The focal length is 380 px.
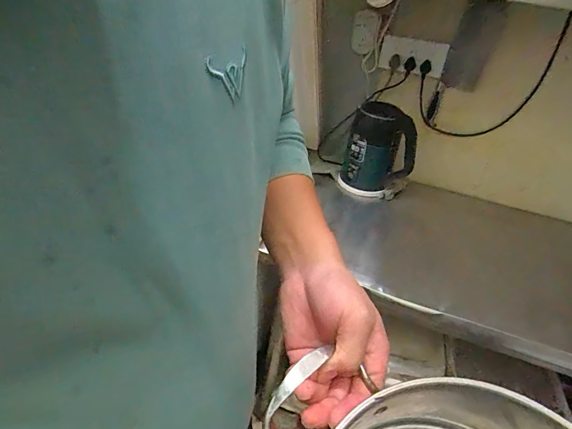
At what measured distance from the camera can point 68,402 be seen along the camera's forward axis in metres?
0.204

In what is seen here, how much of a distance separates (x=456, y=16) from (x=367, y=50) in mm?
255

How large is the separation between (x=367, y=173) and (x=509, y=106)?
0.433 m

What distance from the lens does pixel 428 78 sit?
43.89 inches

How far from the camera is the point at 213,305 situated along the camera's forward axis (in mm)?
252

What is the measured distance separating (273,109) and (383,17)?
3.258 ft

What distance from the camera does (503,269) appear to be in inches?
40.62

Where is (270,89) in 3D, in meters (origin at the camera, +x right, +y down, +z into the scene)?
(-0.011, -0.090, 0.271)

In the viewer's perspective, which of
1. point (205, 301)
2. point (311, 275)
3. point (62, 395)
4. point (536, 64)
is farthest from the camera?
point (536, 64)

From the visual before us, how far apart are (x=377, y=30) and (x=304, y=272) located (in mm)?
1020

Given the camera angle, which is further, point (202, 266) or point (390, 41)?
point (390, 41)

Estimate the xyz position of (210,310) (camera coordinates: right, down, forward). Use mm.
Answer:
(-51, 64, 251)

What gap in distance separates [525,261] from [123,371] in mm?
1049

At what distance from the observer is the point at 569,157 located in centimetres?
84.4

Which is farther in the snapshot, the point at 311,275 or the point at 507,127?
the point at 507,127

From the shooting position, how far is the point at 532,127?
0.984 m

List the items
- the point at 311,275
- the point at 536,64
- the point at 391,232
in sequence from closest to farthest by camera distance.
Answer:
the point at 311,275 → the point at 536,64 → the point at 391,232

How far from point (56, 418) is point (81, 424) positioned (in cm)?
1.5

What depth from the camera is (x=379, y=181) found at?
1.141 metres

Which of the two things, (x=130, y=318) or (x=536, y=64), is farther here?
(x=536, y=64)

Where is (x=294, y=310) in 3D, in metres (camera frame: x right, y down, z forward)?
(0.007, 0.081, 0.317)

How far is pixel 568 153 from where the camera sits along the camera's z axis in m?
0.850

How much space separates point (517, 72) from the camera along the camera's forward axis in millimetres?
1029
